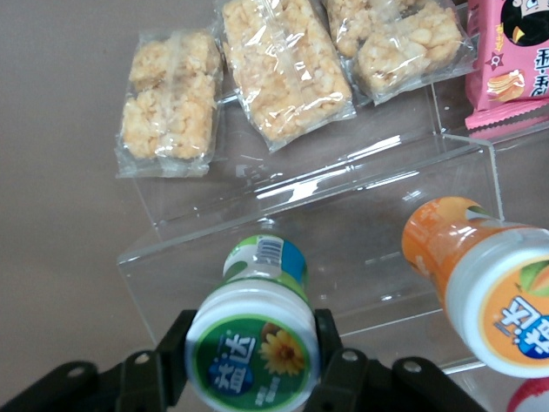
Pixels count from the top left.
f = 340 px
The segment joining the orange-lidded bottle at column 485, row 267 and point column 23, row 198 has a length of 35.7cm.
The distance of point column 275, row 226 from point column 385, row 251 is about 9.8cm.
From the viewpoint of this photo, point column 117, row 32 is 26.7cm away.
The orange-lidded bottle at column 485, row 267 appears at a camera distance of 11.7cm.
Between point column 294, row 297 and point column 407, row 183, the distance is 16.5cm.
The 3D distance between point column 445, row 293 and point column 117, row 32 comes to 29.3cm.
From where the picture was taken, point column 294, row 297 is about 13.1cm away.
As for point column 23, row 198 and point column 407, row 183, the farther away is point column 23, row 198.
